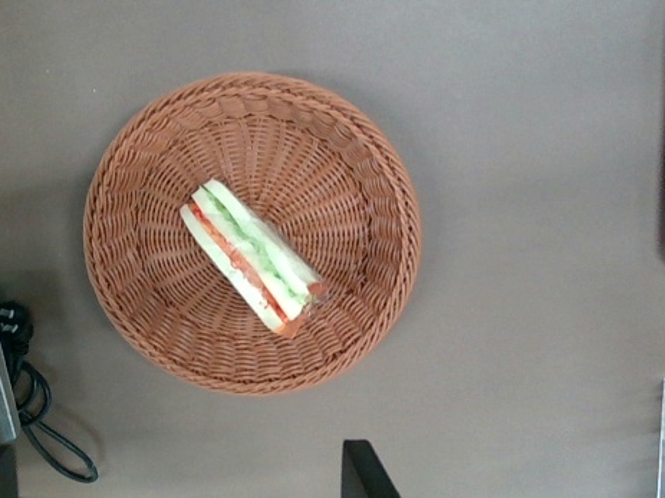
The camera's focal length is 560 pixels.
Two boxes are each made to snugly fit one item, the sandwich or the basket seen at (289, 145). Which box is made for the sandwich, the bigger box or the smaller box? the smaller box
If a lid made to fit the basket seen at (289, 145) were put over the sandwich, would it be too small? no
